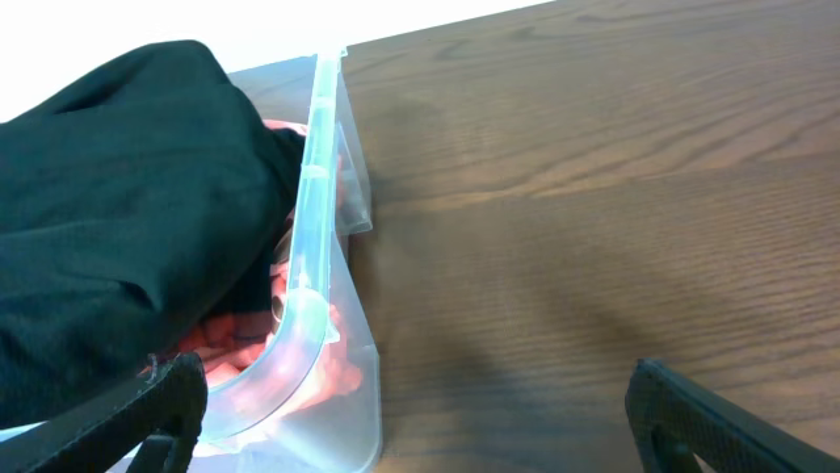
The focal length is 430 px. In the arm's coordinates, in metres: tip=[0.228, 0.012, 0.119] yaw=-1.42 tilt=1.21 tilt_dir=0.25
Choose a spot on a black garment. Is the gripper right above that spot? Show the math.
Black garment: at (118, 197)
Going straight down, the gripper lands: below the image
Gap right in the image ≈ -0.122 m
Gap up in the image ≈ 0.085 m
Image right, in the arm's axes = (cos(yaw), sin(yaw)) = (cos(-1.42), sin(-1.42)) = (0.150, -0.989)
Image up, in the arm's axes = (-sin(yaw), cos(yaw)) = (0.989, 0.150)
Move = gap right * image right + gap up * image up = -0.122 * (0.150, -0.989) + 0.085 * (0.989, 0.150) = (0.066, 0.133) m
Target = tip + move = (0.228, 0.012) + (0.066, 0.133) = (0.294, 0.145) m
Length of the move = sqrt(0.066^2 + 0.133^2) = 0.148 m
Lined up (within 0.02 m)? 0.148 >= 0.02, so no
